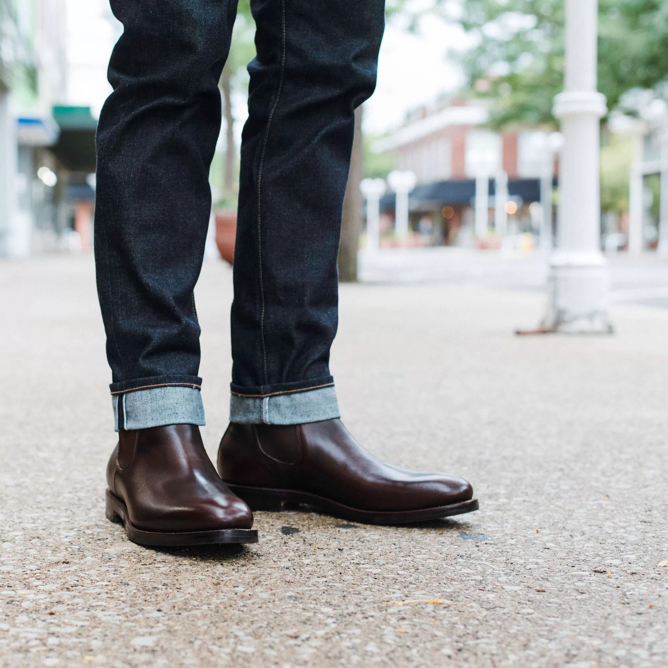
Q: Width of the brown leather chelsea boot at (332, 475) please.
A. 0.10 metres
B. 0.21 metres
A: A.
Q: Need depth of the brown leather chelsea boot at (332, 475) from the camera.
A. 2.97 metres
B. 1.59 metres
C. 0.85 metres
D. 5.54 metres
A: B.
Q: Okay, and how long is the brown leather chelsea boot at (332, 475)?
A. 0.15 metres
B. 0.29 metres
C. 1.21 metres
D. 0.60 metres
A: B.
